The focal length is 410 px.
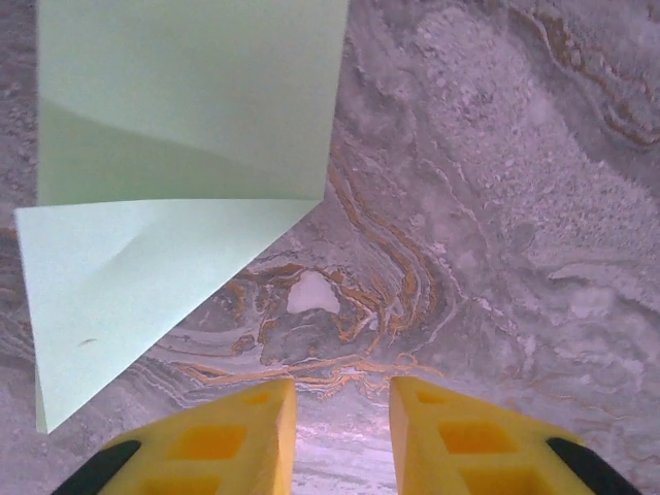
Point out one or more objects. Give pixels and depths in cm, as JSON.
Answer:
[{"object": "paper plane", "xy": [175, 155], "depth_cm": 14.9}]

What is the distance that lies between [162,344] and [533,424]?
0.442 feet

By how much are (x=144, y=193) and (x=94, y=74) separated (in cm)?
4.5

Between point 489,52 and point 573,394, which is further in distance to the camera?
point 573,394

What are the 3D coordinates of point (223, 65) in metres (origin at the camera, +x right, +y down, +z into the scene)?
(-0.042, -0.068, 0.150)

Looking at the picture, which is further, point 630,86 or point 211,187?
point 630,86

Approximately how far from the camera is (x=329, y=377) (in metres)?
0.17

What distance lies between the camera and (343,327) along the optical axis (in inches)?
6.66

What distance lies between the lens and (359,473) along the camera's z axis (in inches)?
6.96

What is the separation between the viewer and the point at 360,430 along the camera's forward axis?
0.17 meters

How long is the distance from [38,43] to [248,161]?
0.08 meters

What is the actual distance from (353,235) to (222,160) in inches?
2.32

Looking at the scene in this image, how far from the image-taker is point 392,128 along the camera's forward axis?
16.5 cm

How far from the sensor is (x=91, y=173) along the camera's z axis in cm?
14.4

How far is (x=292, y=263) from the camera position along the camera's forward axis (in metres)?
0.16

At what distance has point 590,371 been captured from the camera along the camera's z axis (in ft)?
0.64

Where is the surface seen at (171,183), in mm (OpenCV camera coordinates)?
(-60, -24, 149)
